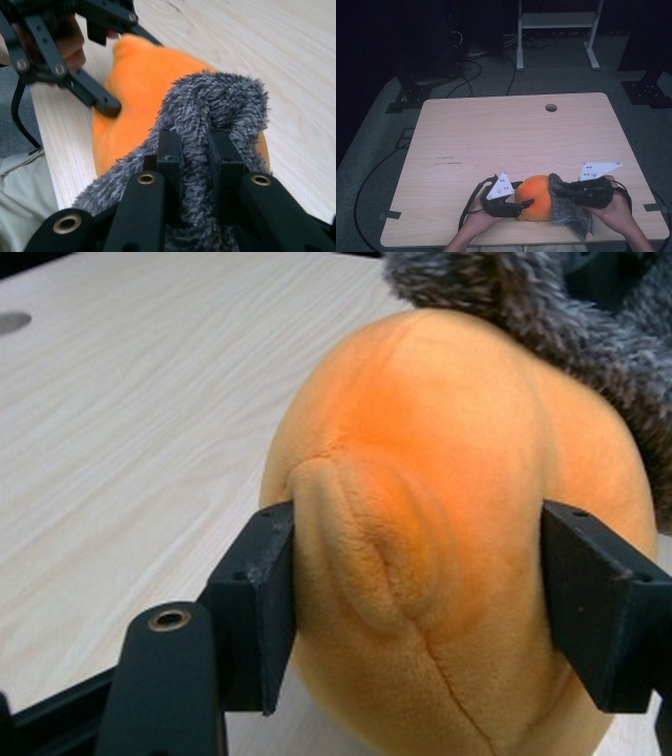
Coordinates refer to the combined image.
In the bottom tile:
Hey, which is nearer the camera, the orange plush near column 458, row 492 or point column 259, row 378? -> The orange plush near column 458, row 492 is in front.
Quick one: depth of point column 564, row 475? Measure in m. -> I'd say 0.091 metres.
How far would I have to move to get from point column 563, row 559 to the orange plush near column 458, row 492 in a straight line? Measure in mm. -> It's about 23 millimetres.
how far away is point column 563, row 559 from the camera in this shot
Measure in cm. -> It's roughly 8.0 centimetres from the lens.
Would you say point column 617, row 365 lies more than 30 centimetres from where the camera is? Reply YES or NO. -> NO
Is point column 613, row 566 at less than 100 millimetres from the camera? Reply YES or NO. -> YES
